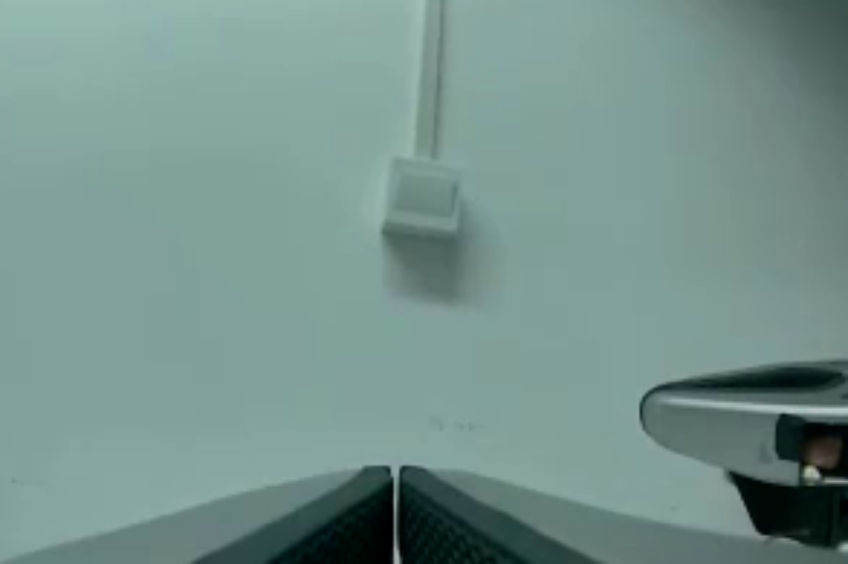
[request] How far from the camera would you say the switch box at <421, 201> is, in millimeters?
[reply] 493 millimeters
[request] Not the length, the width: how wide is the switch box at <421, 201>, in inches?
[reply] 3.6 inches
